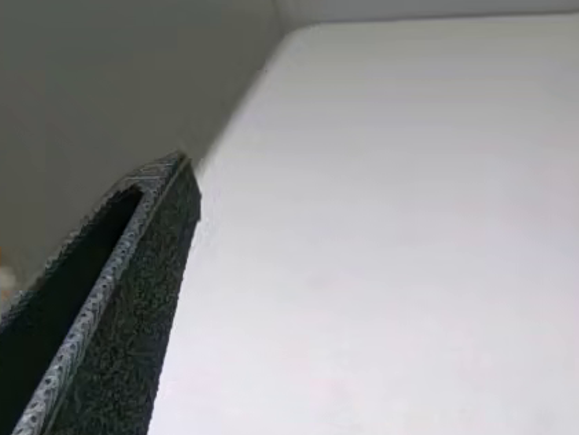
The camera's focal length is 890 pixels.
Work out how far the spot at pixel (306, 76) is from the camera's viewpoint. 70.5 cm
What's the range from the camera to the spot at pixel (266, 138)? 64.1 cm
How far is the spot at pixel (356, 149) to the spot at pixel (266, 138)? 7.5 cm
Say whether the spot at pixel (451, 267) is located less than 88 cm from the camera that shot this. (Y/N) Y
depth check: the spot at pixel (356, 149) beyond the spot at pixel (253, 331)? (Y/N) Y
